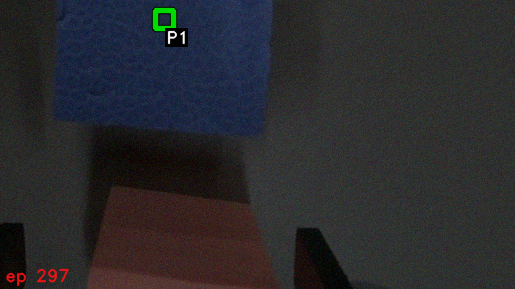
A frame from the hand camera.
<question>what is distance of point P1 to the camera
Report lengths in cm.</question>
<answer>12.6 centimetres</answer>
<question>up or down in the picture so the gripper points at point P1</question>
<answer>up</answer>
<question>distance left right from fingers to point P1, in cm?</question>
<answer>right 0.3 centimetres</answer>
